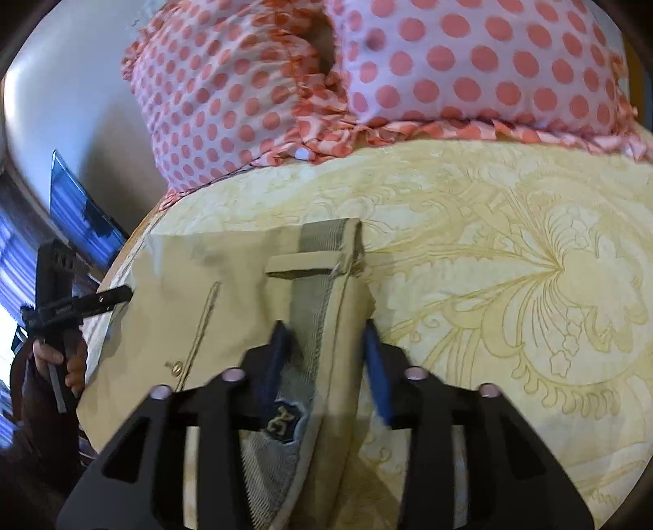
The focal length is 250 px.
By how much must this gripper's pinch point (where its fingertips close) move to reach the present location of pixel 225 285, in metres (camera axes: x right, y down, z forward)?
(-0.068, -0.024, 0.030)

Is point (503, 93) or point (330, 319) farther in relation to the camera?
point (503, 93)

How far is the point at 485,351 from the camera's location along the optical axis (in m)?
0.09

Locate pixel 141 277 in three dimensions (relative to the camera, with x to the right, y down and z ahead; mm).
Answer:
(-207, 13, 228)

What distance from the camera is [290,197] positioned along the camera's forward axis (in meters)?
0.25

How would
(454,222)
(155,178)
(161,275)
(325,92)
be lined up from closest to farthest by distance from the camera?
(454,222) → (161,275) → (325,92) → (155,178)

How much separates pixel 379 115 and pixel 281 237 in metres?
0.20

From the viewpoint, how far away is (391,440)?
0.283 ft

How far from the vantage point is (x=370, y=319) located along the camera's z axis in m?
0.12

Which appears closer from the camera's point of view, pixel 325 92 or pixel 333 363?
pixel 333 363

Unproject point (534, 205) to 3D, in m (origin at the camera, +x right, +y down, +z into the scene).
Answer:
(0.143, -0.041, 0.124)

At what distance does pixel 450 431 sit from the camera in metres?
0.05

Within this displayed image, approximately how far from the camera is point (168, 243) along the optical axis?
22.8 cm

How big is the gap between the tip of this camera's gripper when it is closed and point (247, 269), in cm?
6.9

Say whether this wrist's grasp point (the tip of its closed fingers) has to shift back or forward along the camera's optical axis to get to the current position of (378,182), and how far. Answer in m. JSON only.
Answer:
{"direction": "forward", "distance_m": 0.078}

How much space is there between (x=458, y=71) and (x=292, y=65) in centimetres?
23.4

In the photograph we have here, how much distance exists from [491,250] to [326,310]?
0.328 ft

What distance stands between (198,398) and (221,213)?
0.936ft

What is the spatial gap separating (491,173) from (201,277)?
0.24 metres

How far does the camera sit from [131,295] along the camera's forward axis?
0.22 metres

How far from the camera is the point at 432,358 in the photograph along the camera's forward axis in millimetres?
102

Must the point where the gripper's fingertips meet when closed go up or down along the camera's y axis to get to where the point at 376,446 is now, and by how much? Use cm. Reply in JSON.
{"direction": "down", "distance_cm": 4.2}

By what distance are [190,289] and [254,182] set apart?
0.656 feet

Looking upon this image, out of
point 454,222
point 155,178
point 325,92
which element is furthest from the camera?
point 155,178

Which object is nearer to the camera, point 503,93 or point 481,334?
point 481,334

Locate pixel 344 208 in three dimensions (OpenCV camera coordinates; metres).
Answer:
(0.015, -0.047, 0.200)

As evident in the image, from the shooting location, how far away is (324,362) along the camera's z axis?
0.333 feet
